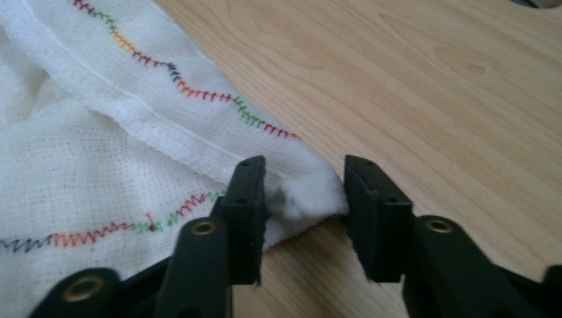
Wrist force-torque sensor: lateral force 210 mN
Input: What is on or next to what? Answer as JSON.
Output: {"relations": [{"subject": "white cloth", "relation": "on", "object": "wood-grain surface"}, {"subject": "gripper fingers", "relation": "next to", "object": "corner of the cloth"}]}
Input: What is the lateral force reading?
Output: The lateral force reading is 210 mN.
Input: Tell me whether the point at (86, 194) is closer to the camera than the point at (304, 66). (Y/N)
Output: Y
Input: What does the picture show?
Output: A black two-fingered gripper has its fingers around the corner of a white cloth with colourful stitching on a wood-grain surface.
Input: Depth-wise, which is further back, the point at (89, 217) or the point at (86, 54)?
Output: Farther: the point at (86, 54)
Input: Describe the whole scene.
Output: A white cloth with multicoloured zigzag stitching lies on a light wood-grain surface. Two black gripper fingers are positioned on either side of one corner of the cloth. A small part of a dark object shows at the top right edge.
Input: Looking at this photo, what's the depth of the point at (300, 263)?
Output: Maybe 0.105 m.
